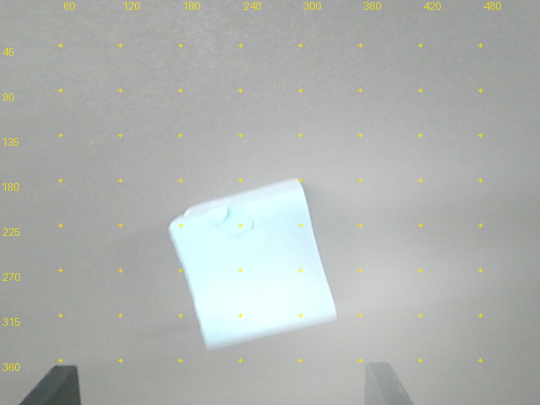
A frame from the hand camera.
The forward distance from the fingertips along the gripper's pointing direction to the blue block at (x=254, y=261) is 5.4 cm.
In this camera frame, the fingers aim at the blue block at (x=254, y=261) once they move up.
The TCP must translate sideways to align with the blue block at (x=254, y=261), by 1.0 cm right.
